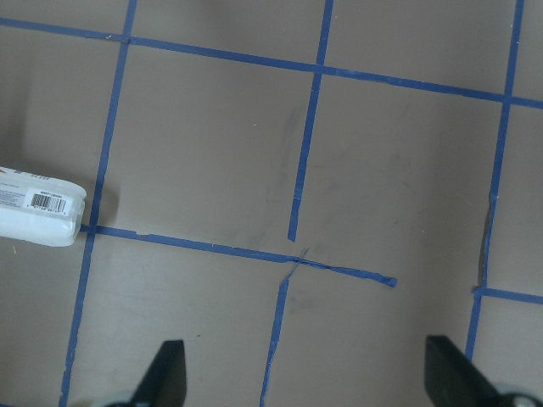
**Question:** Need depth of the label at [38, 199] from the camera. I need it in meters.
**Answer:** 0.420

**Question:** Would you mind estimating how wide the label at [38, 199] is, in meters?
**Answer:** 0.023

